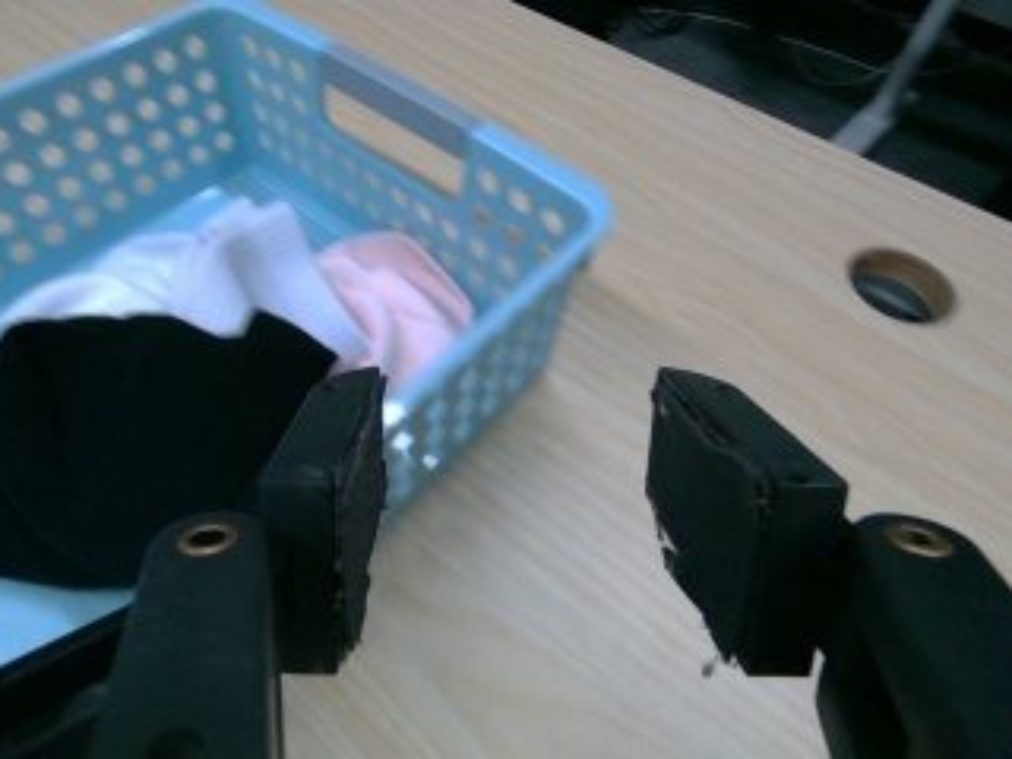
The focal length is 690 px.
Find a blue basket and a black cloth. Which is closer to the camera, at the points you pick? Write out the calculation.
Blue basket: pixel (172, 121), depth ≈ 30.7 cm
Black cloth: pixel (140, 406), depth ≈ 22.6 cm
Depths: 22.6 < 30.7
Closer to the camera: black cloth
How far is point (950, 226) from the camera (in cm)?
34.7
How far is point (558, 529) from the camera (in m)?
0.24
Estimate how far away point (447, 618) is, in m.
0.23
